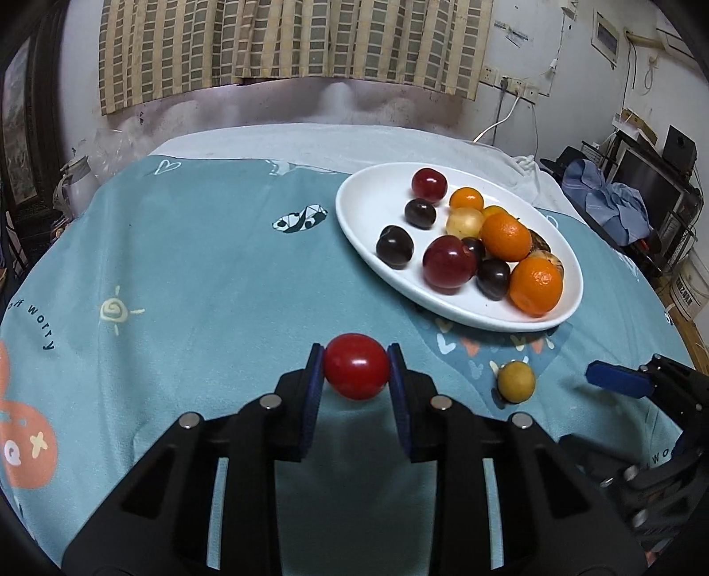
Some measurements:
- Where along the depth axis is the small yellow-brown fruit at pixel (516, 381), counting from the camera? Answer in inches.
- 5.4 in
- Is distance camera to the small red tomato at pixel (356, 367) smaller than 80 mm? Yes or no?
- no
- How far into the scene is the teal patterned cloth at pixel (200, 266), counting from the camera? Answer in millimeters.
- 196 mm
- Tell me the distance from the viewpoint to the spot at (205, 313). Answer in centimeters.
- 16.6 cm
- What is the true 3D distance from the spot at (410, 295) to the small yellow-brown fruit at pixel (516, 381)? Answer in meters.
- 0.088 m
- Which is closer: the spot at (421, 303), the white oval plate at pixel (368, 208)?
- the spot at (421, 303)
